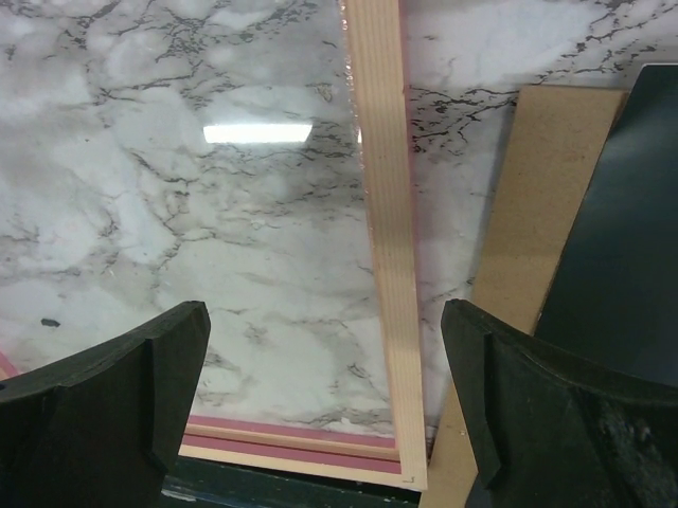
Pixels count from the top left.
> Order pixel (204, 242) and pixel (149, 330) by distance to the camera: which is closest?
pixel (149, 330)
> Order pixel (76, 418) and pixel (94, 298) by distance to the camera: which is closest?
pixel (76, 418)
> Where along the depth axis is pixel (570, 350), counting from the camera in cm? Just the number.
18.8
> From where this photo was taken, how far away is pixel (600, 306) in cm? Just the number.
17.2
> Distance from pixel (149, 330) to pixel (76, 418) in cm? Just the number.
3.8
